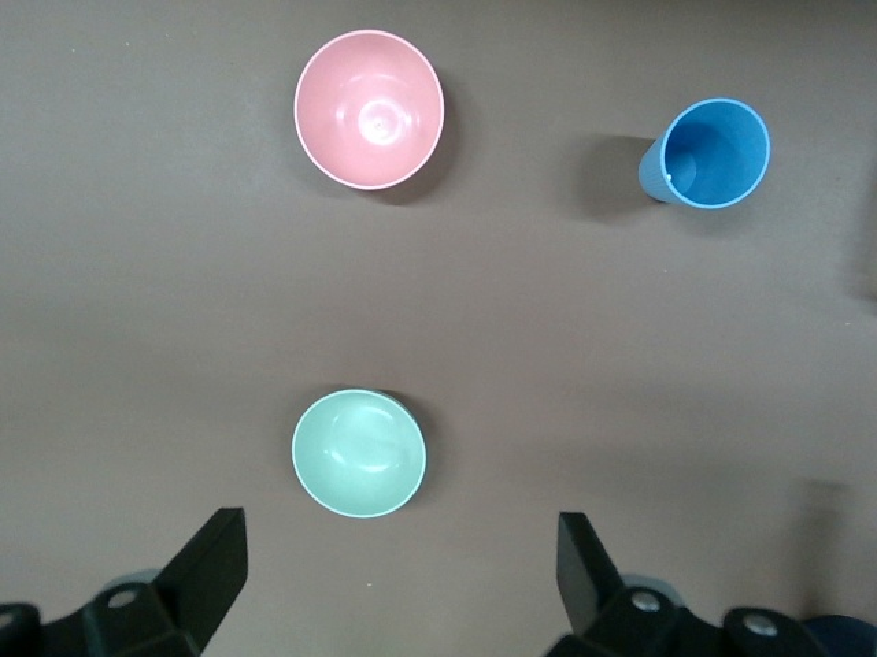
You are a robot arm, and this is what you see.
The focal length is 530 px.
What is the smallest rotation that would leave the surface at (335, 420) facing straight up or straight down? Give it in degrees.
33 deg.
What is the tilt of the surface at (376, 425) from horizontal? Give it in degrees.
5 deg.
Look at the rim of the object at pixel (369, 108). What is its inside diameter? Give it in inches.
4.9 in.
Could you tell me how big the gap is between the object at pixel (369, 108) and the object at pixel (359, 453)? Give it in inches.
7.9 in.
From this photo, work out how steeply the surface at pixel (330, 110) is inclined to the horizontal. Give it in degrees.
44 deg.
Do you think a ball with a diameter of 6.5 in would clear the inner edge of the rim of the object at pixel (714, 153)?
Nope.
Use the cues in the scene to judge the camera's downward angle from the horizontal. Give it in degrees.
80 deg.
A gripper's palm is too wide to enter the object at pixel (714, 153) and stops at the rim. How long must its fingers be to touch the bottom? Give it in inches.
4.0 in.
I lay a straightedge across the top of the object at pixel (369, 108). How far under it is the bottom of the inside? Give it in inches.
1.6 in.
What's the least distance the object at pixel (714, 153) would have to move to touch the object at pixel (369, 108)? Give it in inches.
6.9 in.
